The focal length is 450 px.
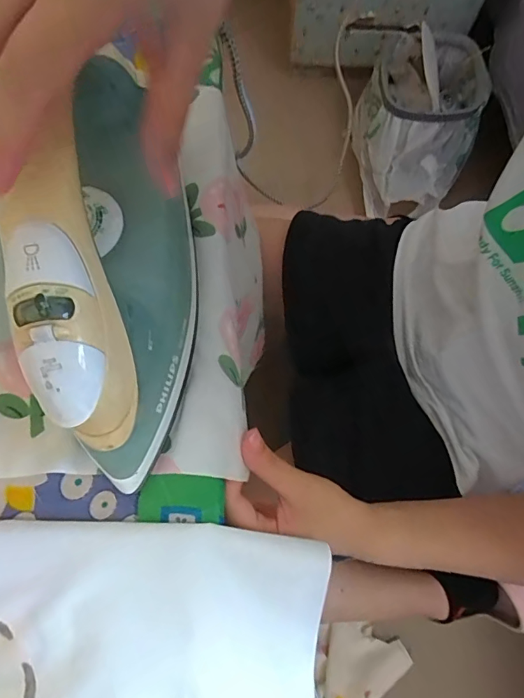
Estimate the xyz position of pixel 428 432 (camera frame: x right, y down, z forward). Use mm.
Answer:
(168, 85, 459)

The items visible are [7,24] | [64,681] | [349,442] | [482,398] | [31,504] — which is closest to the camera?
[7,24]

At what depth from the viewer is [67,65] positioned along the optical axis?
0.15 m

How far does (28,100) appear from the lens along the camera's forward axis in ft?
0.47

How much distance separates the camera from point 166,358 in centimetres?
24.8

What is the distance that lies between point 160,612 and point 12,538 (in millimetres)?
88

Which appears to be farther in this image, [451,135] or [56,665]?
[451,135]

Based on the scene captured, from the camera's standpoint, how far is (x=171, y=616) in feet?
0.77

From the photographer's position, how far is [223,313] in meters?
0.29

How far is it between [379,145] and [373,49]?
22.3 cm

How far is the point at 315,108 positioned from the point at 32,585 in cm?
87.8

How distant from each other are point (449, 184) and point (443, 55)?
237mm

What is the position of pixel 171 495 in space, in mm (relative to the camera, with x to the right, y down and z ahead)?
(-52, 84, 261)

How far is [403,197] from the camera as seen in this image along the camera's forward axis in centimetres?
83.6

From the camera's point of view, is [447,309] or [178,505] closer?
[178,505]

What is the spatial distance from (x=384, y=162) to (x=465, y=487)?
622 millimetres

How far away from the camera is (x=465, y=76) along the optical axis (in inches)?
32.62

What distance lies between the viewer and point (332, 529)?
0.30 meters

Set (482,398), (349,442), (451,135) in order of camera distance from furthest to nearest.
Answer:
(451,135), (349,442), (482,398)

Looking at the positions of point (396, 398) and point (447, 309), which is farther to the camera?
point (396, 398)

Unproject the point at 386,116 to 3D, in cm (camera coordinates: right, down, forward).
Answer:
(21.8, -40.8, 79.6)

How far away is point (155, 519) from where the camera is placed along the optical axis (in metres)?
0.26

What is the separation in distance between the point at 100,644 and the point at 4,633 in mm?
49
